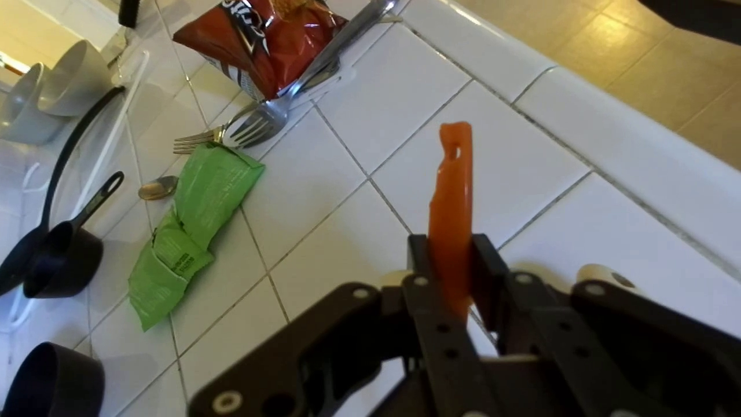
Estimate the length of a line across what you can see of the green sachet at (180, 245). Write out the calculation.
Actual size ≈ 17.3 cm
Edge pixels: (139, 318), (233, 152)
Size in pixels = √((233 - 139)² + (318 - 152)²) = 191 px
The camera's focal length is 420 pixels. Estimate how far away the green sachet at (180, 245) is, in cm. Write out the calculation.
Distance from the camera = focal length × actual size / size in pixels = 420 × 17.3 / 191 = 38.0 cm
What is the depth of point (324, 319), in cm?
10.8
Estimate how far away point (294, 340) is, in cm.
10.0
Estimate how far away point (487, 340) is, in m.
0.23
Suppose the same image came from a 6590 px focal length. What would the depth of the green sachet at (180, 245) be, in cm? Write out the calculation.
Distance from the camera = focal length × actual size / size in pixels = 6590 × 17.3 / 191 = 596.9 cm
